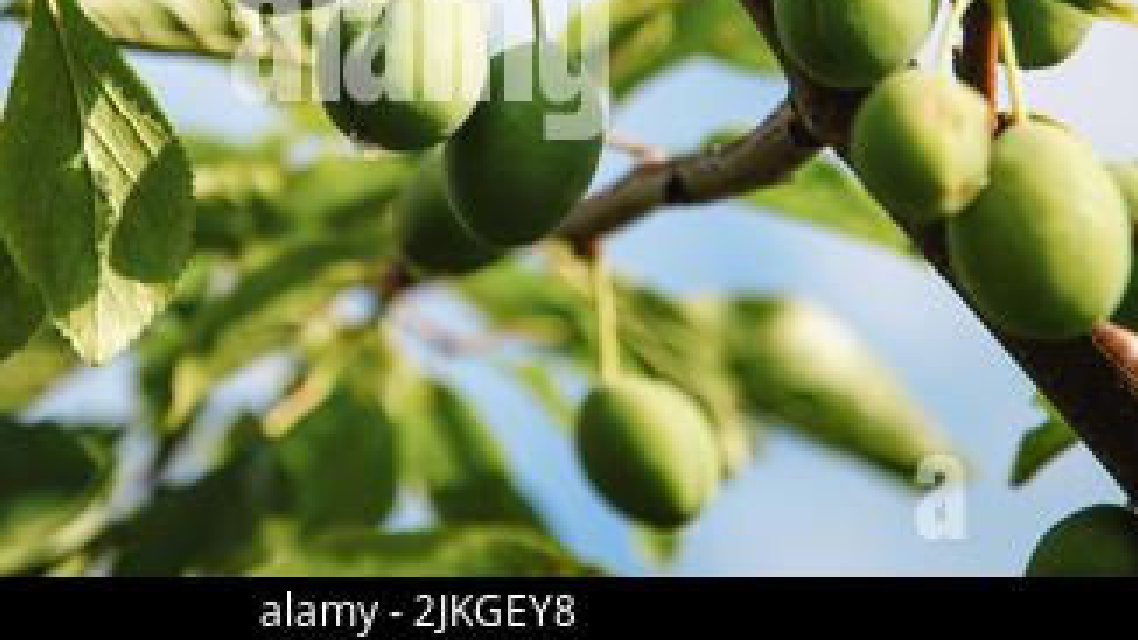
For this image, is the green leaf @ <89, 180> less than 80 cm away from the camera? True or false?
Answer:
True
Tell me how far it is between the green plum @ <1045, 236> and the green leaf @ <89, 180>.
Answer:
13 cm
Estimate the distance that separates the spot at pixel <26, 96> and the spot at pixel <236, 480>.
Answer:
6 cm
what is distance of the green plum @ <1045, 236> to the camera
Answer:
35 cm
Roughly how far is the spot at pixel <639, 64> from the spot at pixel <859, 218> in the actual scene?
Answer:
5 cm
